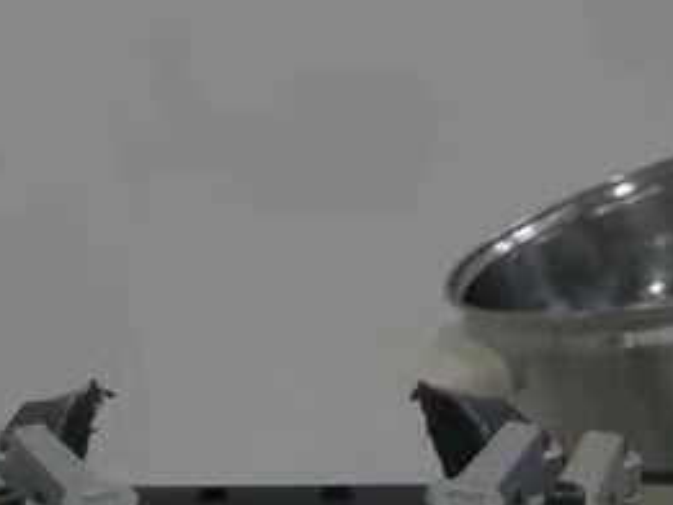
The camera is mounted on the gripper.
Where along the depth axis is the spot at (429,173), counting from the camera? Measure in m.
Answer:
0.724 m.
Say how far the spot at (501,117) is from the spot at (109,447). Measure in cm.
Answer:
43.1 cm.
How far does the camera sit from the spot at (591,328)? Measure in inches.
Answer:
13.9 in.
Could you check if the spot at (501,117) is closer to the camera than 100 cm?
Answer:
Yes.
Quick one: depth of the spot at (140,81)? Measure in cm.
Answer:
67.5 cm.
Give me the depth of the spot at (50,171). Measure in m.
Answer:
0.671 m.
